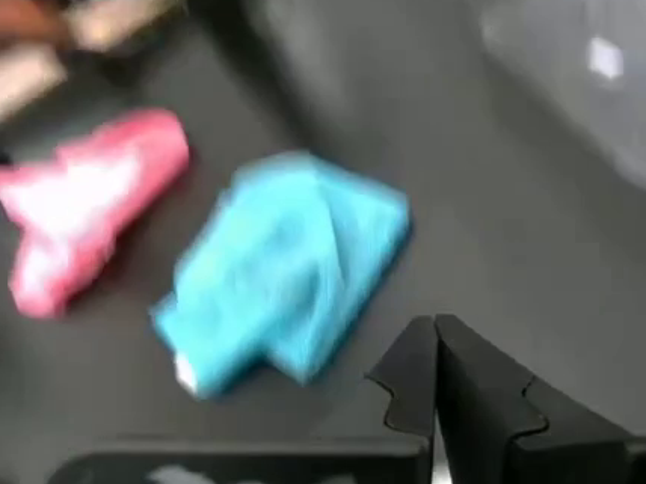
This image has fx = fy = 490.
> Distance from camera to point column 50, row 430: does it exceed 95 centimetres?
no
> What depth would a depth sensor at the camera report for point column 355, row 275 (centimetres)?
33.9 centimetres or so.
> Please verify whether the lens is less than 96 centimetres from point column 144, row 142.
yes
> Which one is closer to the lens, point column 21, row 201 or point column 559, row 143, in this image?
Should be point column 559, row 143.
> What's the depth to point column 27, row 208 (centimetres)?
About 47.6 centimetres.
